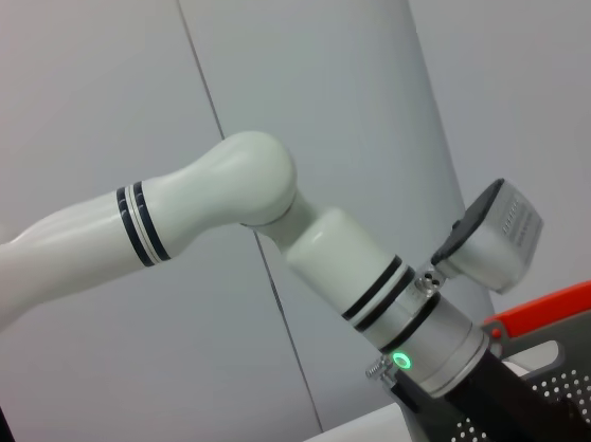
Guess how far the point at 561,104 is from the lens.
705 mm.
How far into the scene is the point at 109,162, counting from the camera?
858 mm.
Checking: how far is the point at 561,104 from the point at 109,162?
560 mm.
